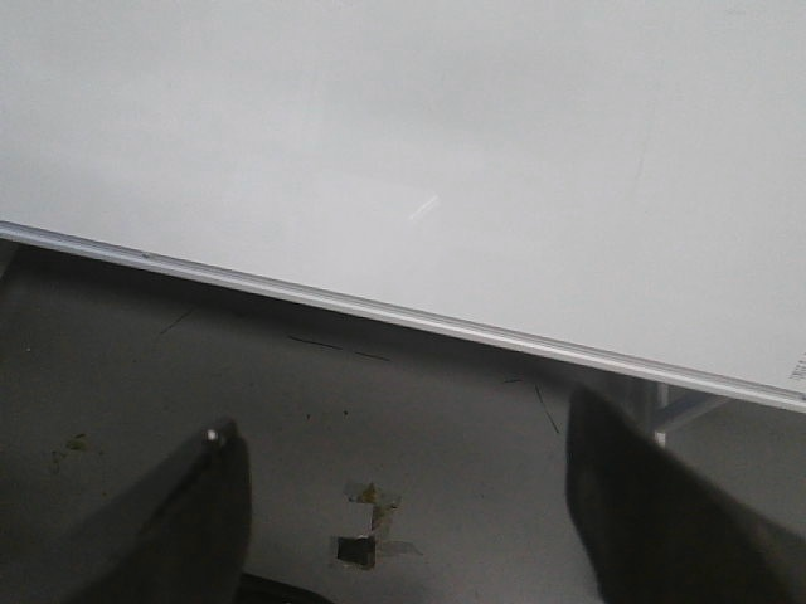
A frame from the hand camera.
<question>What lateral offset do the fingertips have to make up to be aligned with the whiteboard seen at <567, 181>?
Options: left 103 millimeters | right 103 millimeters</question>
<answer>right 103 millimeters</answer>
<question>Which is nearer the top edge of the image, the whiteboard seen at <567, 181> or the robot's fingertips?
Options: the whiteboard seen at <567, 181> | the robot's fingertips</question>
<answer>the whiteboard seen at <567, 181></answer>
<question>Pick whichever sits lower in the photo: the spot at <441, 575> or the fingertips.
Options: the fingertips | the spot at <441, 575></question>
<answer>the spot at <441, 575></answer>
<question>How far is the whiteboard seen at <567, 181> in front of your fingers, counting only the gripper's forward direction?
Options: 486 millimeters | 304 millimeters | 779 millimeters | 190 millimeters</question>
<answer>304 millimeters</answer>
